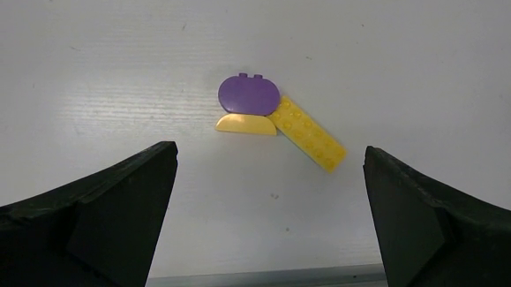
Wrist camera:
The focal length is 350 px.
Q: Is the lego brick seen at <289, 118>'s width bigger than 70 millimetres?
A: Nope
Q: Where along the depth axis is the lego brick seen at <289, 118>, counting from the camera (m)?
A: 0.374 metres
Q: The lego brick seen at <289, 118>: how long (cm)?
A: 9.1 centimetres
